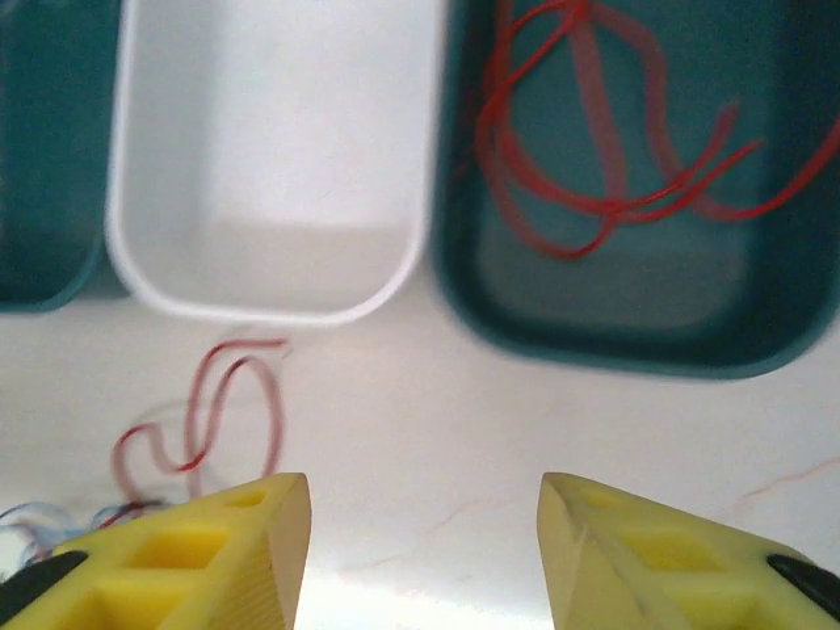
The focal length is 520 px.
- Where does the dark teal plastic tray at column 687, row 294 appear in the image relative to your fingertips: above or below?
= above
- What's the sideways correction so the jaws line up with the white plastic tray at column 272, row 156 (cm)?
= 9 left
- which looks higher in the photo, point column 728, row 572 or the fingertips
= the fingertips
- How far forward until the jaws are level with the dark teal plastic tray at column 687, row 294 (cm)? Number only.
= 17
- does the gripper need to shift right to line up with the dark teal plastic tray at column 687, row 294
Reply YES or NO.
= YES
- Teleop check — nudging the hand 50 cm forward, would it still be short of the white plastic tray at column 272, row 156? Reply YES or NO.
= NO
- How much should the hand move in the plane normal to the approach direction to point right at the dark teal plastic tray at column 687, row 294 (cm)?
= 13 right / 3 down
